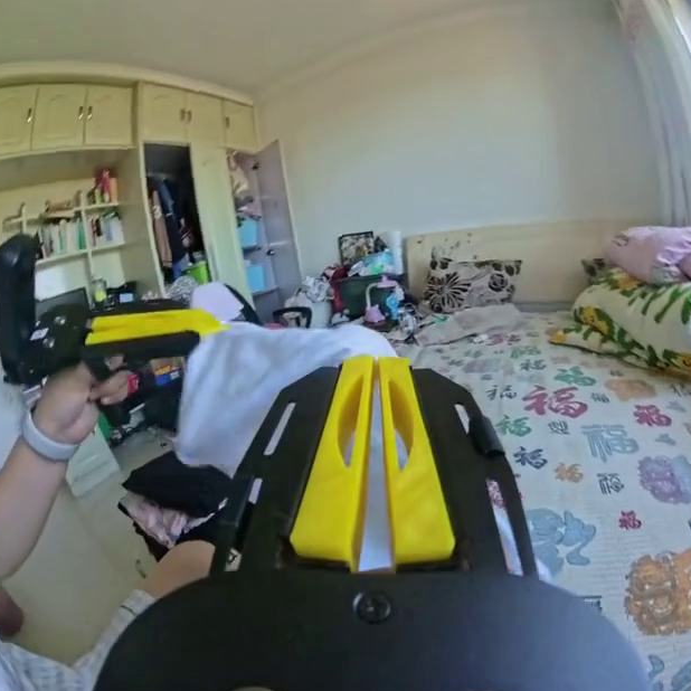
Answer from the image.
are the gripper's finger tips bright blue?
no, they're yellow

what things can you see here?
bed, pillows, wardrobe, books, clothes, curtain, grippers

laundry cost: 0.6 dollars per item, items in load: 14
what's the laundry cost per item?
the laundry cost is 0.6 dollars per item.

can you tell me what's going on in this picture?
someone is using two black and yellow hand-held grippers to hold a white cloth beside a bed in a cluttered bedroom.

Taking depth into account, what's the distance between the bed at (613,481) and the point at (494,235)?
1.82 meters

